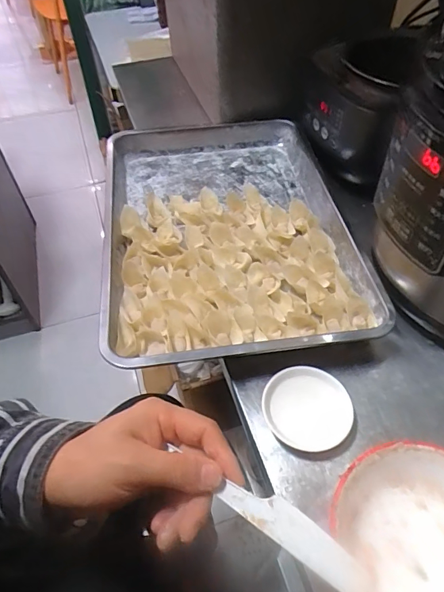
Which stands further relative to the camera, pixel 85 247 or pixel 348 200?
pixel 85 247

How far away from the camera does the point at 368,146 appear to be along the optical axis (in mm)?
608

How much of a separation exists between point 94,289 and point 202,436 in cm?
138.6

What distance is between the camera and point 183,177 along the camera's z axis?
0.72 metres

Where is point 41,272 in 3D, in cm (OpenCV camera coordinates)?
(-67.8, -8.9, 158.5)

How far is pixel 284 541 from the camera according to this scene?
26.5 centimetres

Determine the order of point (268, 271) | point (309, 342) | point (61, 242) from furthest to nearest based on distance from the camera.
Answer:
point (61, 242), point (268, 271), point (309, 342)

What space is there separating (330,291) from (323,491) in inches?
9.32

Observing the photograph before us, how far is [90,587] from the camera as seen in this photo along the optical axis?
17.50 inches

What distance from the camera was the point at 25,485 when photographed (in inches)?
11.06

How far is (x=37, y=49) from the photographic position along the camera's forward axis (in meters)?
2.22

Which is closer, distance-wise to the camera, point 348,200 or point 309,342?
point 309,342

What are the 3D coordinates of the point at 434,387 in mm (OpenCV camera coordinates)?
(241, 104, 473)

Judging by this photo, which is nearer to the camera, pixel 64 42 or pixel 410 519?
pixel 410 519

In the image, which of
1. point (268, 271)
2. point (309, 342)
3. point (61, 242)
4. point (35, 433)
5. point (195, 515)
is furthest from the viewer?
point (61, 242)

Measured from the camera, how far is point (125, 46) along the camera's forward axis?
1201 mm

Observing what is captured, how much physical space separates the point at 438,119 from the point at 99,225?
4.988ft

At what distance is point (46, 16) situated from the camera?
196.6 centimetres

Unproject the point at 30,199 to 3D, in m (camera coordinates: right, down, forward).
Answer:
(-0.747, -0.375, 1.653)

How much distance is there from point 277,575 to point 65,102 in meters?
2.30

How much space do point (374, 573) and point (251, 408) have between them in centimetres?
18.5

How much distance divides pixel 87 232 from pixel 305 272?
1330 mm

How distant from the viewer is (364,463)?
0.36 metres
